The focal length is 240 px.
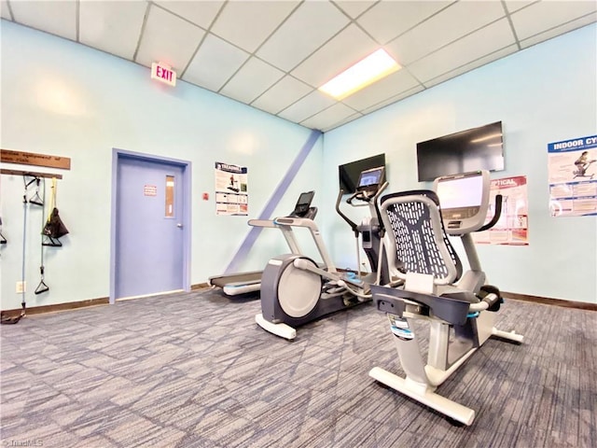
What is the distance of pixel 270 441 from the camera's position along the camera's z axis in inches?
41.3

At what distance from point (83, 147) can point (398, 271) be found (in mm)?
3787

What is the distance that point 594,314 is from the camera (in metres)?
2.56

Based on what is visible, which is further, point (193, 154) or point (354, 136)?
point (354, 136)

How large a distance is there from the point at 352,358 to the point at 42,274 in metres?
3.43

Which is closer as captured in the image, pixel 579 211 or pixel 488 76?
pixel 579 211

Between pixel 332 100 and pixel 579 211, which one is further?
pixel 332 100

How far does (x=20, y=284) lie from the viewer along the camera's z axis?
2.58 metres

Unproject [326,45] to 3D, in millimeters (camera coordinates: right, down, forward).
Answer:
(358, -2246, 3023)

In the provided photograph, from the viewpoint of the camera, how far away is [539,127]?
298cm

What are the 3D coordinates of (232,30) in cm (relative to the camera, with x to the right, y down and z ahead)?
(-77, -226, 281)

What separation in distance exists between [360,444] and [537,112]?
13.4 feet

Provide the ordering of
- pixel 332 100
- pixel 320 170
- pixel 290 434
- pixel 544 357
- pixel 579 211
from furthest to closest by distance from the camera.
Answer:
pixel 320 170 > pixel 332 100 > pixel 579 211 > pixel 544 357 > pixel 290 434

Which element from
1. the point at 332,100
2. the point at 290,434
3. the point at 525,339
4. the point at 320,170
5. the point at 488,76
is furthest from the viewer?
the point at 320,170

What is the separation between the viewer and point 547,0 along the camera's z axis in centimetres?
244

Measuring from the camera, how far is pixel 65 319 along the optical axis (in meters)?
2.53

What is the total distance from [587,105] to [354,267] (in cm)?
382

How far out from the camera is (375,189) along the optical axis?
8.56 feet

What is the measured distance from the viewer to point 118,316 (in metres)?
2.64

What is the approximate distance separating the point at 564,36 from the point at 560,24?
0.24 meters

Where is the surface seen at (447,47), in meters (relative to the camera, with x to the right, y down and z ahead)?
(1.89, -2.24, 3.05)

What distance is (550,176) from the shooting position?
2.89 meters

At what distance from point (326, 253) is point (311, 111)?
10.4 ft
